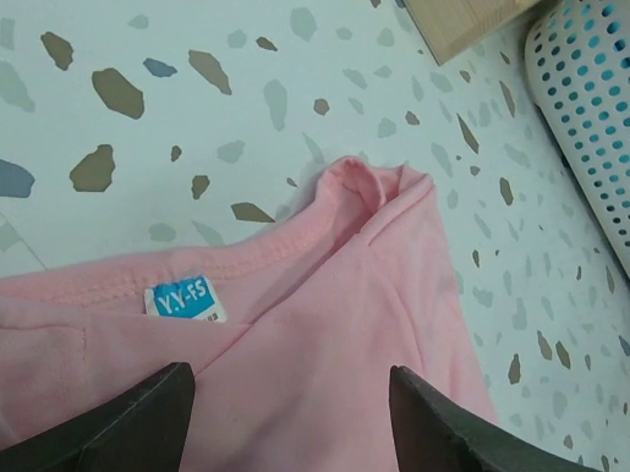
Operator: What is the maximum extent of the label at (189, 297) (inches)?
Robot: 1.0
